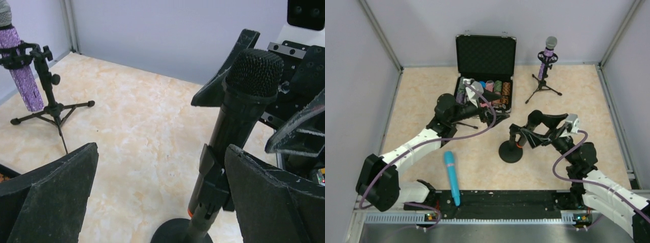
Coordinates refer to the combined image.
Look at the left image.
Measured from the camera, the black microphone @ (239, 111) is 8.0 in away.
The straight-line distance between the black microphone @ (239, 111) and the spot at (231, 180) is 3.4 in.
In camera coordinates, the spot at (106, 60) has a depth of 33.4 in.
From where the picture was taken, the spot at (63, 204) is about 3.9 in away.
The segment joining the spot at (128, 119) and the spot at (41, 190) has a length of 19.5 in.
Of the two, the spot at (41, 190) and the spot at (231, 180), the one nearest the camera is the spot at (41, 190).
